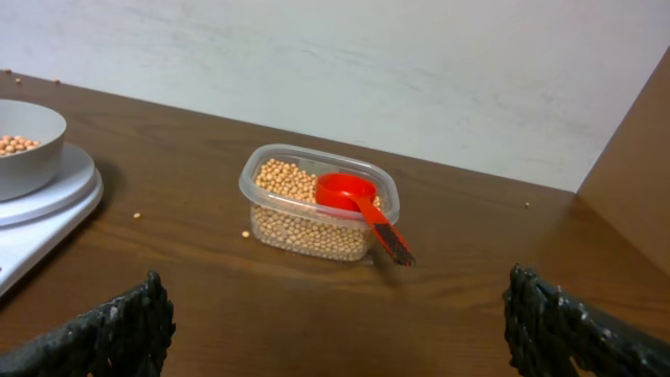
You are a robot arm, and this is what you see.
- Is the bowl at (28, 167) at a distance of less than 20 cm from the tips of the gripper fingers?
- no
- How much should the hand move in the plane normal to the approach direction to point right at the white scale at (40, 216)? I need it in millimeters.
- The gripper should go 242 mm left and 67 mm down.
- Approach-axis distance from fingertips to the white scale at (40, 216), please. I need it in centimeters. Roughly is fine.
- 17 cm from the fingertips.
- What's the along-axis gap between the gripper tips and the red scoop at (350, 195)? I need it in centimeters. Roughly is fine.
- About 22 cm along the axis.
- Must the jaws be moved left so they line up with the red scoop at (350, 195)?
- no
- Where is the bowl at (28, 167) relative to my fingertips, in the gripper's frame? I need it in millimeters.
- In the end effector's own frame, reaching the bowl at (28, 167) takes a move of 237 mm left, 24 mm down and 171 mm forward.
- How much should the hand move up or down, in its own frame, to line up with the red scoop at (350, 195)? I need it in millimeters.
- For the arm to point straight at the red scoop at (350, 195), its up/down shift in gripper coordinates is 73 mm down.
